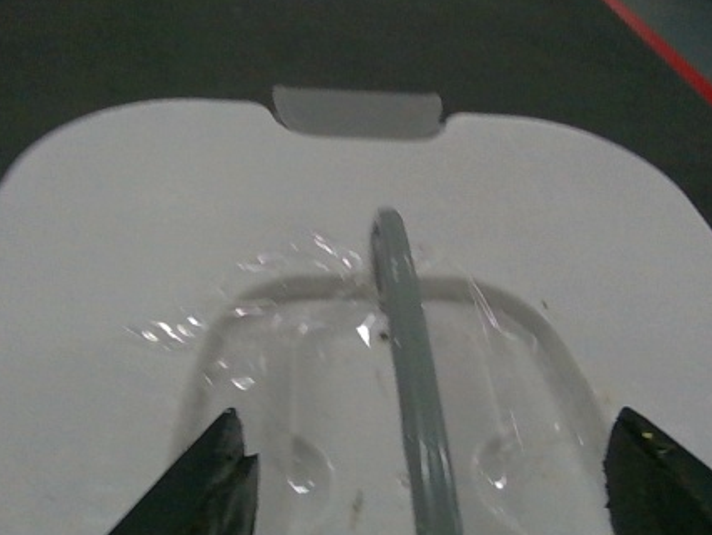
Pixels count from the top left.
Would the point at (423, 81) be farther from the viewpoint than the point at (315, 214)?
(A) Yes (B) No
(A) Yes
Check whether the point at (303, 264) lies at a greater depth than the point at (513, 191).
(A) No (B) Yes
(A) No
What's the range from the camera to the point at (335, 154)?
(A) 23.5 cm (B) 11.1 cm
(A) 23.5 cm
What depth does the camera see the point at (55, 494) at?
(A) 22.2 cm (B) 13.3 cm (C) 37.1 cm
(B) 13.3 cm
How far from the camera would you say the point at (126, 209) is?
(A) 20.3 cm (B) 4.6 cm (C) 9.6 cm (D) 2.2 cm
(A) 20.3 cm
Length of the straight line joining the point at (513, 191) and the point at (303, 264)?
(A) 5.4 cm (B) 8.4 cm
(B) 8.4 cm
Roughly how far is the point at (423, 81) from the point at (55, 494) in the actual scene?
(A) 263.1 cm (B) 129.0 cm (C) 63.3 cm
(C) 63.3 cm
